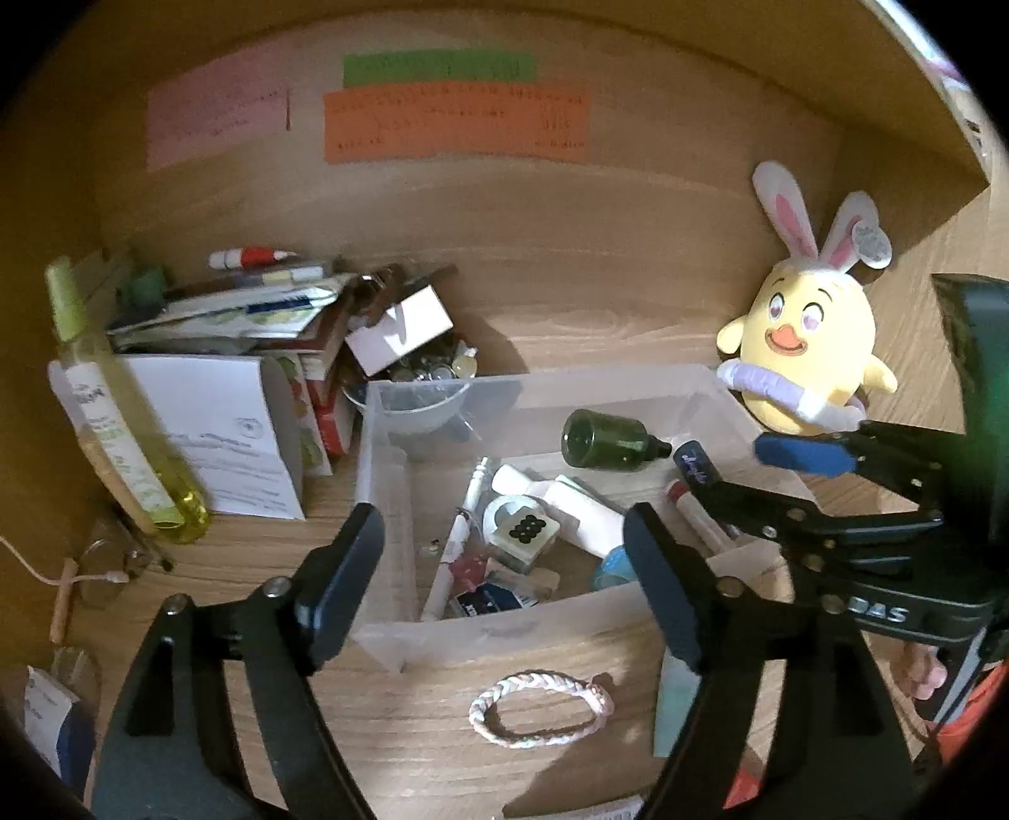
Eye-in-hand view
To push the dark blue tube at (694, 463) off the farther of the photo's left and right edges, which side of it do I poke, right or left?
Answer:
Right.
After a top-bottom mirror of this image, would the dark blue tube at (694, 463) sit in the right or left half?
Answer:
Right.
